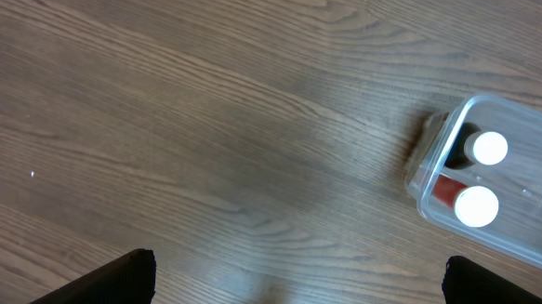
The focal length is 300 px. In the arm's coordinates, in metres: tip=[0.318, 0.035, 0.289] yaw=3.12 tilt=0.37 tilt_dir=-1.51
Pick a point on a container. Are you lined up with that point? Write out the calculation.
Container: pixel (540, 230)
Spot straight below the gripper: (305, 166)
Error right in the image ≈ 0.304 m
Error up in the image ≈ -0.078 m
Image right, in the arm's axes = (cos(yaw), sin(yaw)) = (cos(3.12), sin(3.12)) = (-1.000, 0.022)
Image up, in the arm's axes = (-sin(yaw), cos(yaw)) = (-0.022, -1.000)
Move = error right · image right + error up · image up = 0.304 · (-1.000, 0.022) + (-0.078) · (-0.022, -1.000) = (-0.302, 0.085) m
Target = tip + move = (0.318, 0.035) + (-0.302, 0.085) = (0.016, 0.120) m
Length of the move = √((-0.302)² + 0.085²) = 0.314 m
Lined up (within 0.02 m)? 0.314 ≥ 0.02, so no
